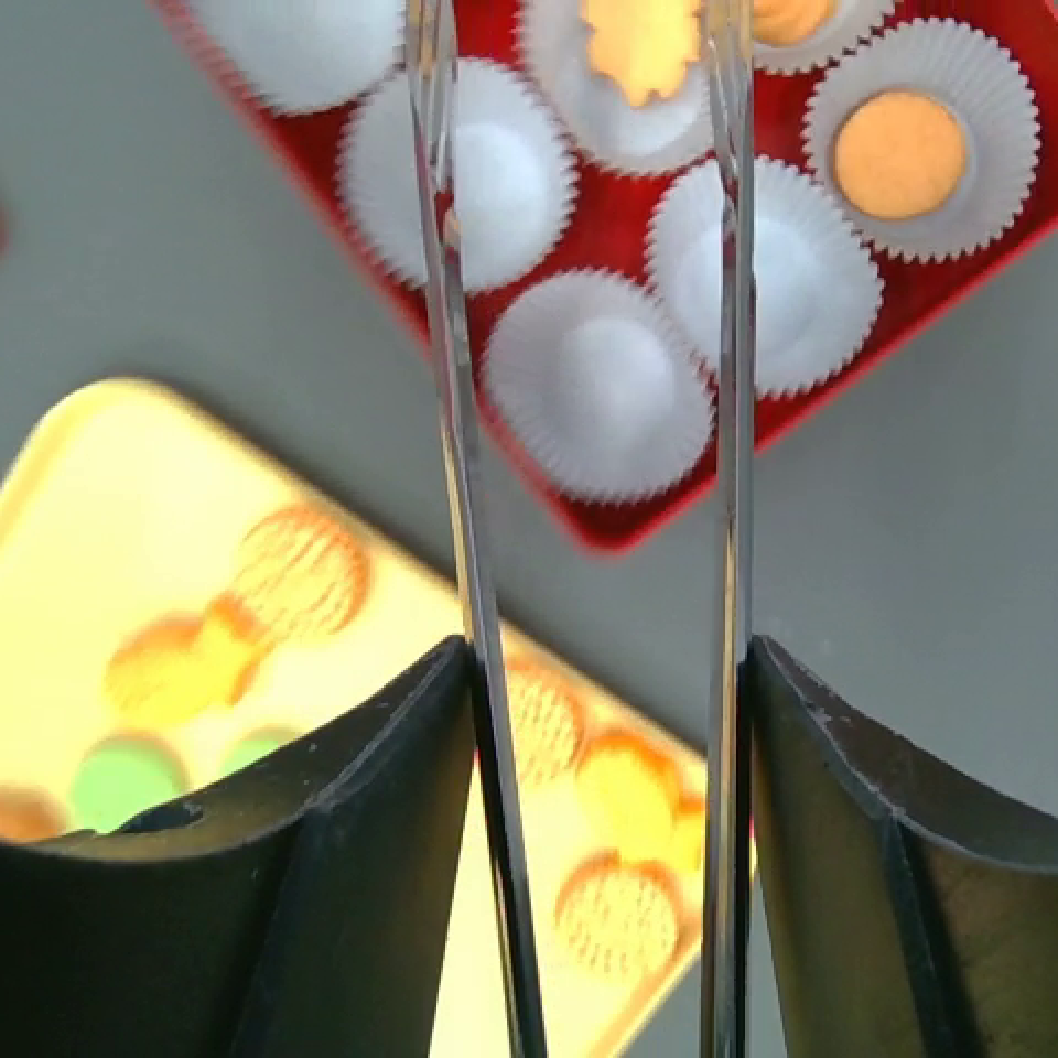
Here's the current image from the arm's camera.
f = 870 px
(1) In the horizontal range covered by the paper cup located at 594,384 and the round orange cookie located at 902,148, is the round orange cookie located at 902,148 at the left or right end?
Solution: right
(2) If something struck the round orange cookie located at 902,148 on its left as seen in the photo, would the round orange cookie located at 902,148 move toward the edge or the middle of the frame?
Solution: the edge
(3) Assuming the lens faces north, is the orange swirl cookie located at 305,571 east or west of the paper cup located at 594,384?
Solution: west
